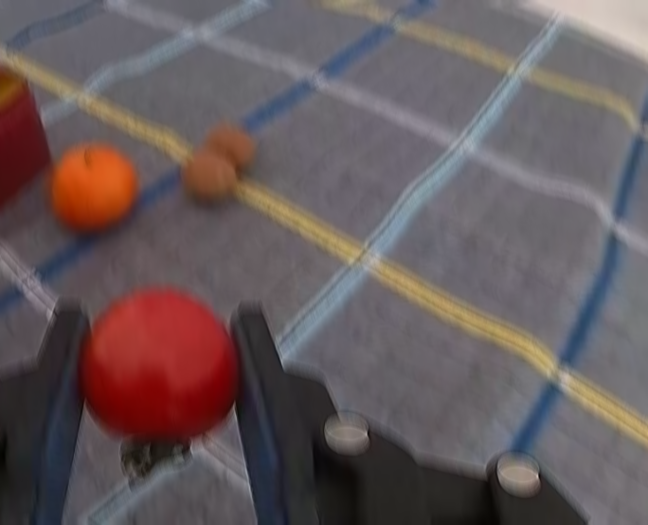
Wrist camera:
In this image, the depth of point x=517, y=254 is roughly 27.3 cm.
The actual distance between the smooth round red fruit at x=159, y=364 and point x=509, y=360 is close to 17.3 cm.
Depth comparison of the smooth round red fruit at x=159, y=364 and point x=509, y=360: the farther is point x=509, y=360.
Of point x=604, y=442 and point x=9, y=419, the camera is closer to point x=9, y=419.
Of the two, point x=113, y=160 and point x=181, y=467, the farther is point x=113, y=160.
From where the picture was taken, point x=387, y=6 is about 44.1 cm away.
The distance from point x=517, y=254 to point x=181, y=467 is 17.8 cm.
